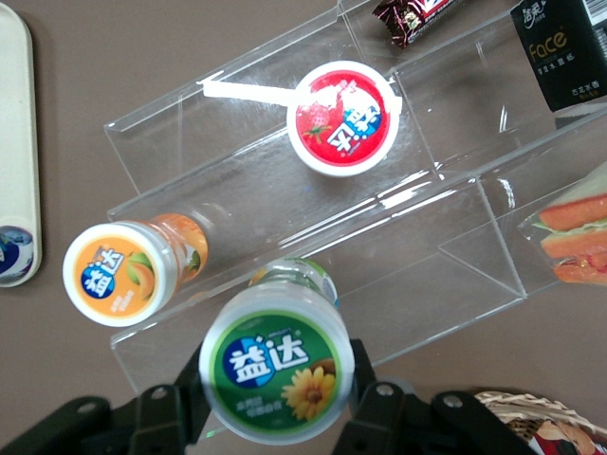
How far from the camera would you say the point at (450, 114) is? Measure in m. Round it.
approximately 0.33 m

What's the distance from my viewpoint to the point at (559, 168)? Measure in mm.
approximately 328 mm

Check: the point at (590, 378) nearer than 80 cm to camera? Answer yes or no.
yes

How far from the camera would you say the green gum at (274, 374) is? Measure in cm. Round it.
approximately 12 cm

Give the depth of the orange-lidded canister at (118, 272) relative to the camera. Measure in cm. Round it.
approximately 19 cm

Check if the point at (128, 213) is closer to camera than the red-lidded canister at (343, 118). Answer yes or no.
no

